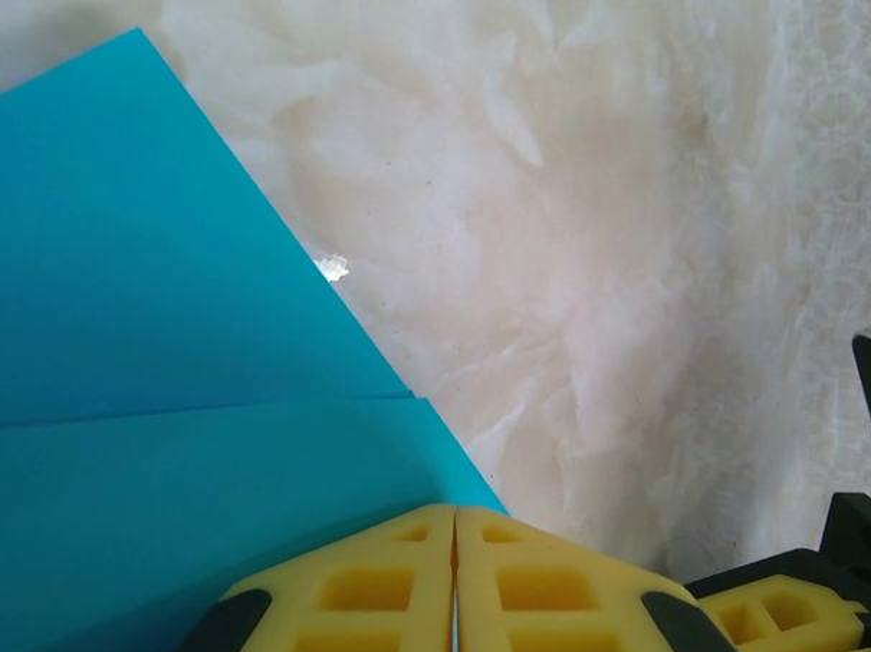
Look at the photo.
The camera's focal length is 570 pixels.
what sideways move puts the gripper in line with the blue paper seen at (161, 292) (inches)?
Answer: left by 1.4in
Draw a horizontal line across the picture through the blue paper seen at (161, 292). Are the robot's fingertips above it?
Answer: no
